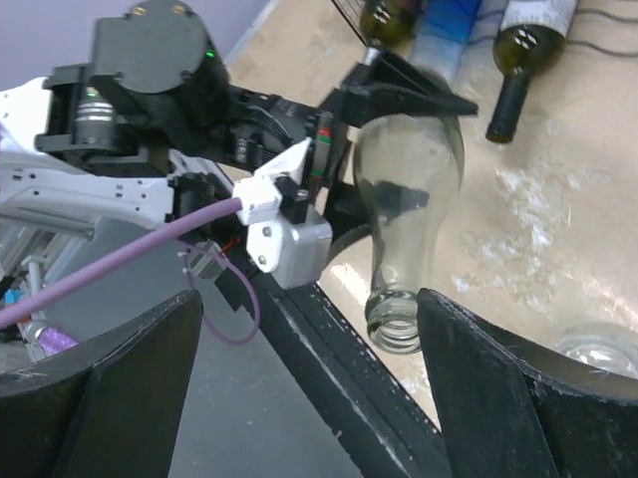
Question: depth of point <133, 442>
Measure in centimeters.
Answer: 9.3 centimeters

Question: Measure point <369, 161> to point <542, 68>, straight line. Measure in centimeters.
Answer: 30.6 centimeters

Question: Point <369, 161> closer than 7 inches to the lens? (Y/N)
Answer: N

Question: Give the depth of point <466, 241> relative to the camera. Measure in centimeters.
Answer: 53.5 centimeters

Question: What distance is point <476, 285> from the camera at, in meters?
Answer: 0.522 meters

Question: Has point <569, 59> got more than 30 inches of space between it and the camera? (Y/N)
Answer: N

